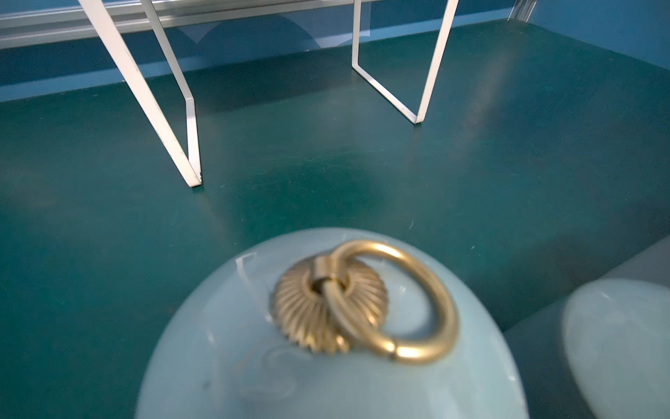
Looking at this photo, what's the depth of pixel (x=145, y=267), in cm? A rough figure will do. 19 centimetres
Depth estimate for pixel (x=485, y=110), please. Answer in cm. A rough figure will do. 31 centimetres
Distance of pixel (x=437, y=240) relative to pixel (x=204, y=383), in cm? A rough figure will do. 18 centimetres
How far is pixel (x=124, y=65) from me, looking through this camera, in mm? 165 millimetres
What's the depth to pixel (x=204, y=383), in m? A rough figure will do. 0.11 metres
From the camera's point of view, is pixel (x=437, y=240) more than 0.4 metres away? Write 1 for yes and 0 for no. 0
